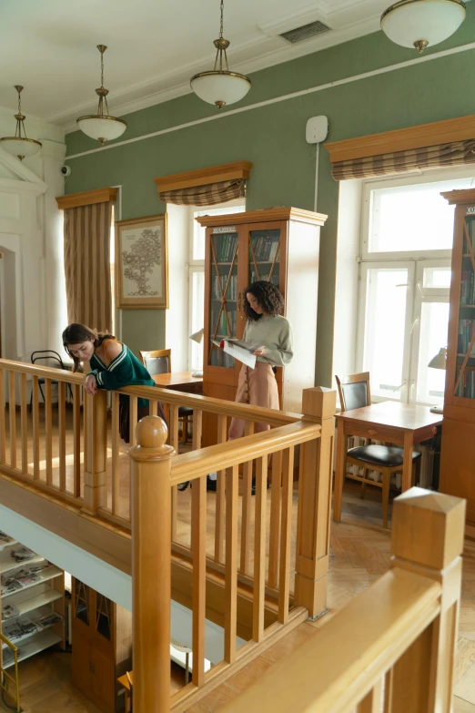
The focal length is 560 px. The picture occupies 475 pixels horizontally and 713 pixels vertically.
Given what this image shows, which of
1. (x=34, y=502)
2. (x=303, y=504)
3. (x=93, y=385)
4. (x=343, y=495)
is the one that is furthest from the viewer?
(x=343, y=495)

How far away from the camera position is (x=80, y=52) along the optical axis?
16.4ft

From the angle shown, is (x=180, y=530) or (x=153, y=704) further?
(x=180, y=530)

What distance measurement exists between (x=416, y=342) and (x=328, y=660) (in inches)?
159

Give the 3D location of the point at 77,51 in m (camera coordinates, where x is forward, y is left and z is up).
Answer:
(4.99, 1.44, 2.74)

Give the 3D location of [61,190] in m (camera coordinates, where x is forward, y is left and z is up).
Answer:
(7.20, 2.28, 2.15)

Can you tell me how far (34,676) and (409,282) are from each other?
663cm

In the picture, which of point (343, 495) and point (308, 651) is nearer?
point (308, 651)

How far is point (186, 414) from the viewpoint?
537 cm

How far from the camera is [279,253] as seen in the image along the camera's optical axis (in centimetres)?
421

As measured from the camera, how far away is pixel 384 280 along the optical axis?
15.3ft

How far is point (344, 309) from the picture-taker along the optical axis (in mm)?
4676

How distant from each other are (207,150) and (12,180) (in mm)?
2736

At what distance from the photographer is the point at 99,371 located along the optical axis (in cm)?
299

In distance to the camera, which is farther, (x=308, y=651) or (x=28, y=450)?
(x=28, y=450)

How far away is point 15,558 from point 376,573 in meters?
4.99

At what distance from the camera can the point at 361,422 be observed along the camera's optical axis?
3.66m

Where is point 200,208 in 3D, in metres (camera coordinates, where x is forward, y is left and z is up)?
(6.07, 0.40, 1.61)

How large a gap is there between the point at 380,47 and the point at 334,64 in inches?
16.0

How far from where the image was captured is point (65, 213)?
7.11 m

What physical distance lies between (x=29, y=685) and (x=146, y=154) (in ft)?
21.2

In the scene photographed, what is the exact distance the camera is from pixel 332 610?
2.47m

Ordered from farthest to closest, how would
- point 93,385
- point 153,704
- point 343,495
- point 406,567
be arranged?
point 343,495, point 93,385, point 153,704, point 406,567
